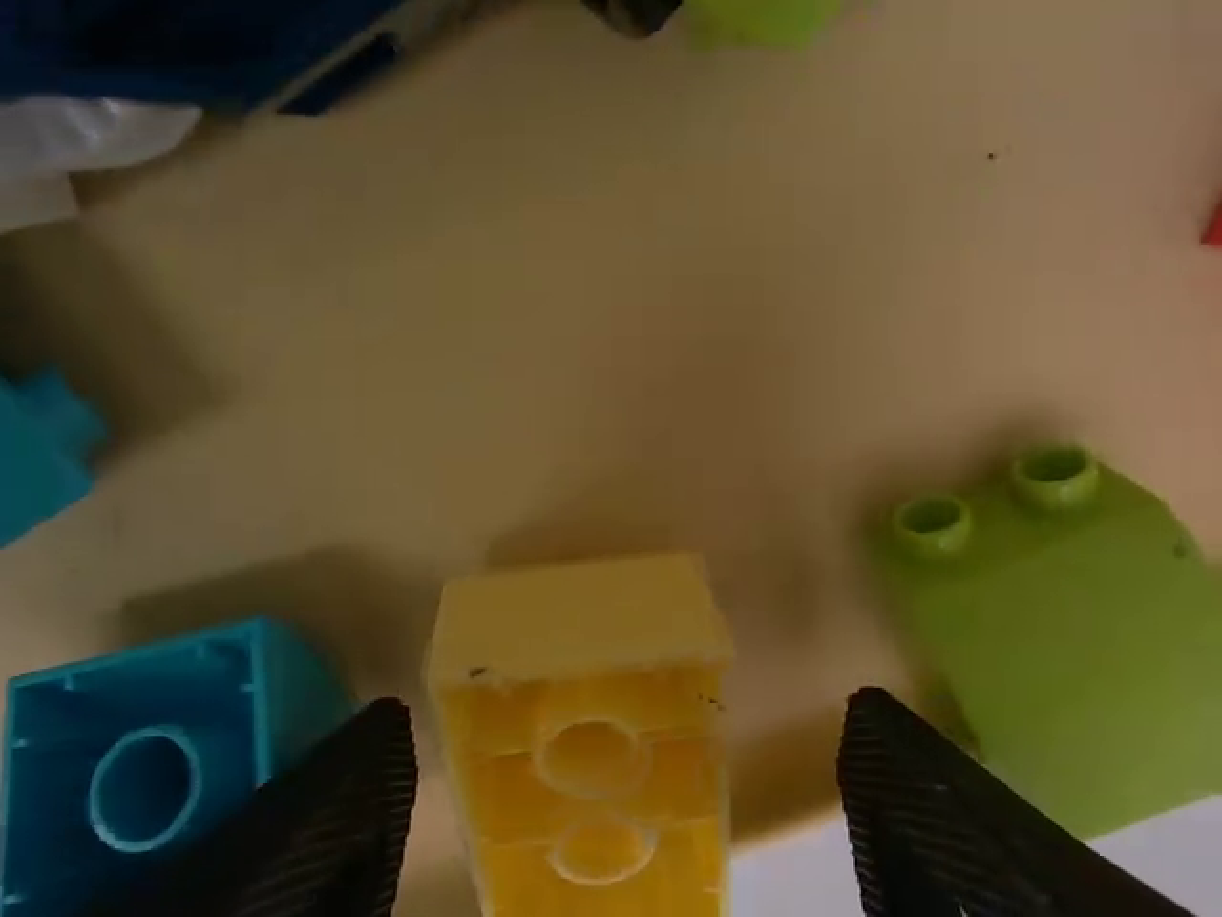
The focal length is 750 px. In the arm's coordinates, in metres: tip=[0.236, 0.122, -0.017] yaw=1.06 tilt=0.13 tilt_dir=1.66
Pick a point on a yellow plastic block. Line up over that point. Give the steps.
Yellow plastic block: at (594, 763)
Spot straight below the gripper: (631, 736)
Gap right in the image ≈ -0.005 m
Gap up in the image ≈ 0.002 m
Image right, in the arm's axes = (cos(yaw), sin(yaw)) = (cos(1.06), sin(1.06)) = (0.489, 0.872)
Image up, in the arm's axes = (-sin(yaw), cos(yaw)) = (-0.872, 0.489)
Move = gap right × image right + gap up × image up = -0.005 × (0.489, 0.872) + 0.002 × (-0.872, 0.489) = (-0.004, -0.003) m
Target = tip + move = (0.236, 0.122) + (-0.004, -0.003) = (0.232, 0.119) m
Length of the move = √((-0.004)² + (-0.003)²) = 0.005 m
Lined up already (within 0.02 m)? 0.005 < 0.02, so yes
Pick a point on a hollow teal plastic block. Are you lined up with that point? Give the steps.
Hollow teal plastic block: at (144, 784)
Spot straight below the gripper: (631, 736)
Gap right in the image ≈ -0.055 m
Gap up in the image ≈ 0.004 m
Image right, in the arm's axes = (cos(yaw), sin(yaw)) = (cos(1.06), sin(1.06)) = (0.489, 0.872)
Image up, in the arm's axes = (-sin(yaw), cos(yaw)) = (-0.872, 0.489)
Move = gap right × image right + gap up × image up = -0.055 × (0.489, 0.872) + 0.004 × (-0.872, 0.489) = (-0.030, -0.046) m
Target = tip + move = (0.236, 0.122) + (-0.030, -0.046) = (0.206, 0.076) m
Length of the move = √((-0.030)² + (-0.046)²) = 0.055 m
Lined up (within 0.02 m)? 0.055 ≥ 0.02, so no
